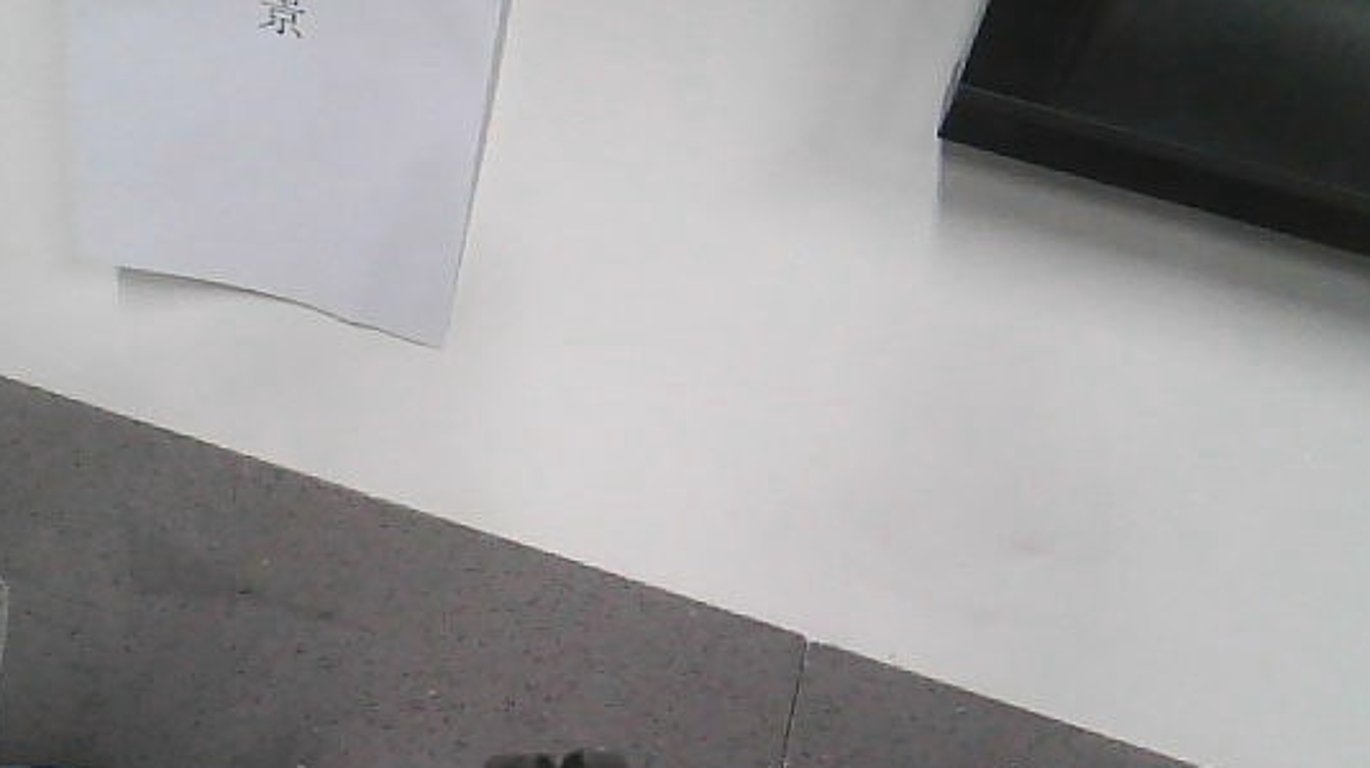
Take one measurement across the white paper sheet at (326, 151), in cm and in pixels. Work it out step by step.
Physical span ≈ 21.5 cm
Opposite edges: (75, 151), (480, 151)
Apparent span = 480 - 75 = 405 px
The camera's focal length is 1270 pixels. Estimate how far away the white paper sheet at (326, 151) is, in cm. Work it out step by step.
Distance = focal length · physical span / apparent span = 1270 · 21.5 / 405 = 67.4 cm
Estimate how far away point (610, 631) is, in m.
0.715
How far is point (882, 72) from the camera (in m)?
0.561
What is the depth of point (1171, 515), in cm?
63.8
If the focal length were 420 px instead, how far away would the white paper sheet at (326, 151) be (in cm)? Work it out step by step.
Distance = focal length · physical span / apparent span = 420 · 21.5 / 405 = 22.3 cm
